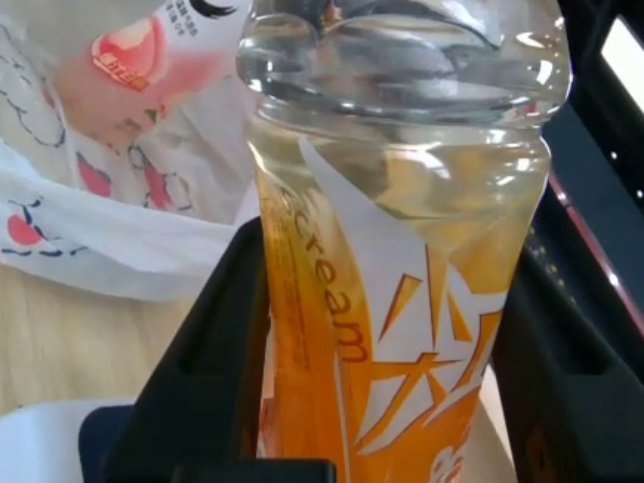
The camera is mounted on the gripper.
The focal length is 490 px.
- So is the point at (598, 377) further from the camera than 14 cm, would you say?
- No
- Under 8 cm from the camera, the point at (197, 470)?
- Yes
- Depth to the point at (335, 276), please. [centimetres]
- The camera is separated from the point at (335, 276) by 8.3 cm.
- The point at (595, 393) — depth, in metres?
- The point at (595, 393) lies at roughly 0.073 m from the camera.
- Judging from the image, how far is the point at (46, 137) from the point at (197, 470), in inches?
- The distance separating the point at (46, 137) and the point at (197, 470) is roughly 11.7 in.
